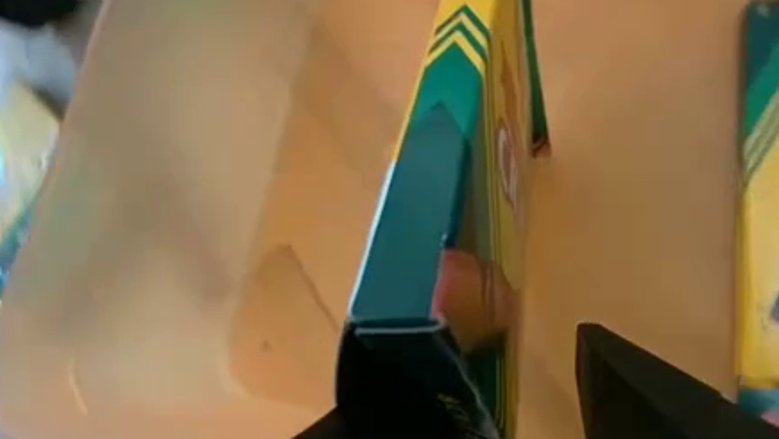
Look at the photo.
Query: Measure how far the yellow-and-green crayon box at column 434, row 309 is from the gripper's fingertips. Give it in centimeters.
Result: 5.6 cm in a straight line.
